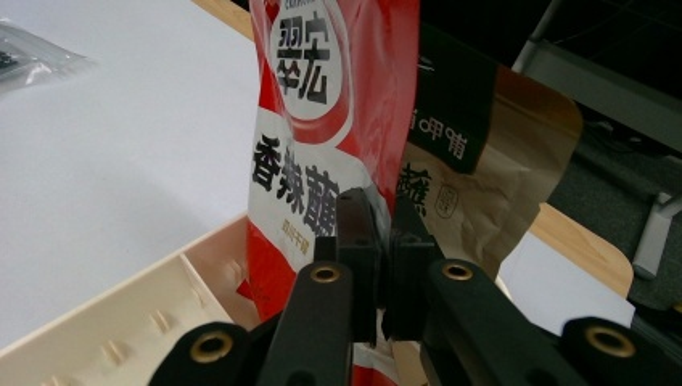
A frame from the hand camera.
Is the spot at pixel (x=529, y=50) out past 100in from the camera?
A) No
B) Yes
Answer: A
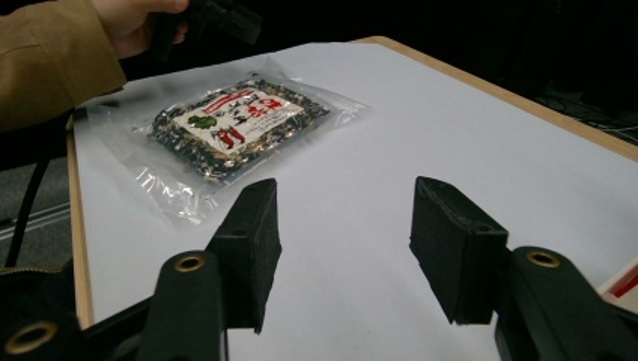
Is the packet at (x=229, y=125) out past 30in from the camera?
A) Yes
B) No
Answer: B
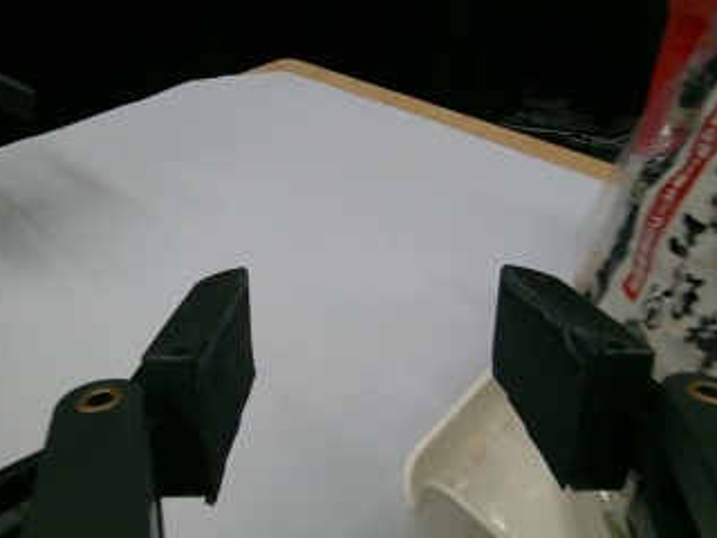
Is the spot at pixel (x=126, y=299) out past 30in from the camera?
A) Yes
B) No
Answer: B
